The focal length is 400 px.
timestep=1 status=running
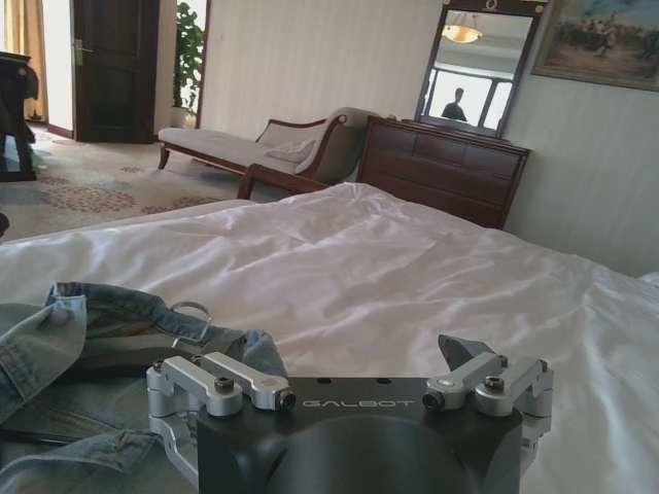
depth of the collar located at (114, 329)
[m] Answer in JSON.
{"value_m": 0.47}
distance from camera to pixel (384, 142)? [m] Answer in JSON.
{"value_m": 2.94}
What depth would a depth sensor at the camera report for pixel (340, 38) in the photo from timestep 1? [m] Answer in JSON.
{"value_m": 3.35}
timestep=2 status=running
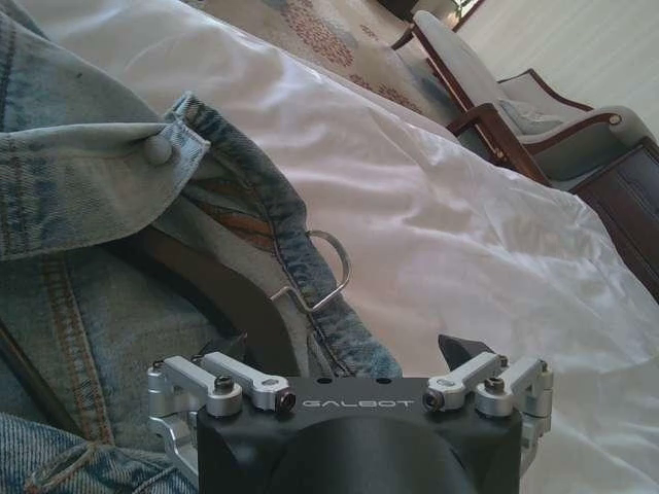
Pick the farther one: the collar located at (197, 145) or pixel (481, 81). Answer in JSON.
{"value": "pixel (481, 81)"}
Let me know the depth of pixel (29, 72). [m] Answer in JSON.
{"value_m": 0.20}
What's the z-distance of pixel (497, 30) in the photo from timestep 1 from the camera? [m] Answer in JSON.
{"value_m": 2.81}
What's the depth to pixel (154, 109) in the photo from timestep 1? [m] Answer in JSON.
{"value_m": 4.65}
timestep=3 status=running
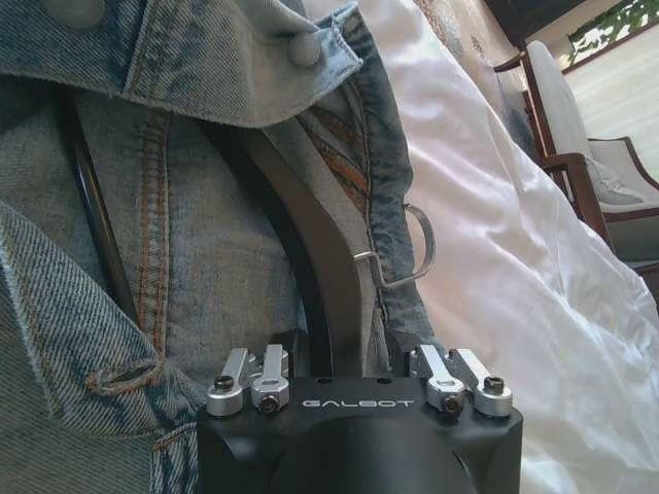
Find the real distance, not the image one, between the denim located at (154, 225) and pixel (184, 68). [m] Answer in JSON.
{"value_m": 0.06}
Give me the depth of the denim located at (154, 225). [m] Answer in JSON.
{"value_m": 0.17}
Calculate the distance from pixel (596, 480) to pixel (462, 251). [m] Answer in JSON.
{"value_m": 0.29}
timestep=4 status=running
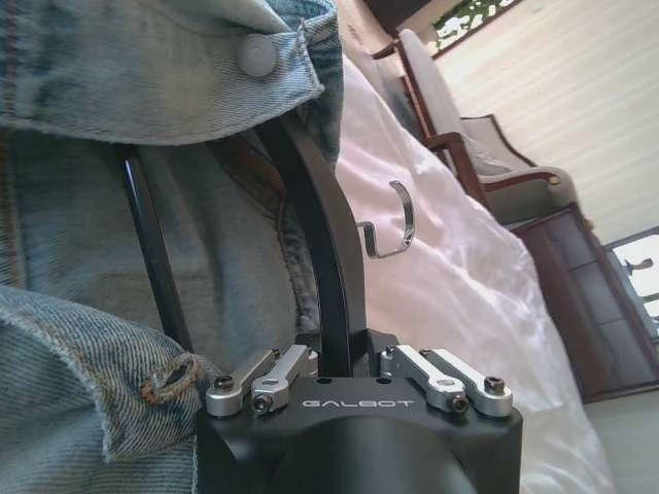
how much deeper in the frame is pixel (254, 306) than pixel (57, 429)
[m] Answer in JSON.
{"value_m": 0.08}
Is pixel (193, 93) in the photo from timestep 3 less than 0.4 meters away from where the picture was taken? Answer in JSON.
{"value": true}
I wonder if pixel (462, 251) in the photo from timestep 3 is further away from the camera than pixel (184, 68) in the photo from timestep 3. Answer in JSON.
{"value": true}
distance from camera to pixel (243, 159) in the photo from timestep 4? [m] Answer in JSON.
{"value_m": 0.22}
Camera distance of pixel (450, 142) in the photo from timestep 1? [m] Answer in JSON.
{"value_m": 2.72}
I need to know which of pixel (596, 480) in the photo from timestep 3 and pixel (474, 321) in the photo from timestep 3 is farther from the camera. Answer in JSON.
{"value": "pixel (596, 480) in the photo from timestep 3"}
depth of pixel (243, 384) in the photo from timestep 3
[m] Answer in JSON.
{"value_m": 0.13}
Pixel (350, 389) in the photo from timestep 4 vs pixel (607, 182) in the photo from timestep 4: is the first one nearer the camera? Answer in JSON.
{"value": true}
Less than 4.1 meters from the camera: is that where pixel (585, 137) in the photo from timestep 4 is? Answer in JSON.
{"value": true}
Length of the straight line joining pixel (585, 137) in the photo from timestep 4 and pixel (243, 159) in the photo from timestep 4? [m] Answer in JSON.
{"value_m": 3.41}
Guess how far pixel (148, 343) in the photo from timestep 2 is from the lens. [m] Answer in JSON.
{"value_m": 0.22}
